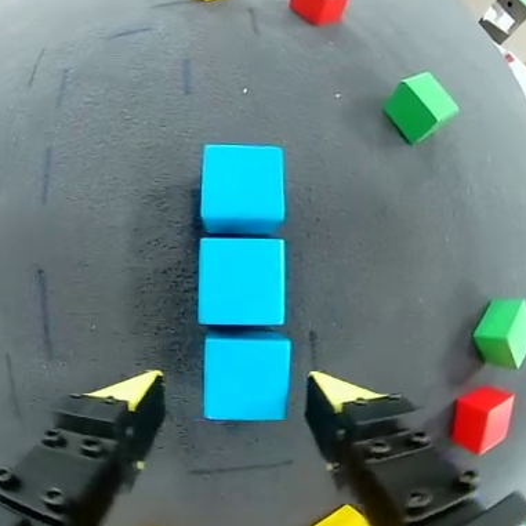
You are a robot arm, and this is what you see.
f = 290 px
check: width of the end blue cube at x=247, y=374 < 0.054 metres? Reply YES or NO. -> YES
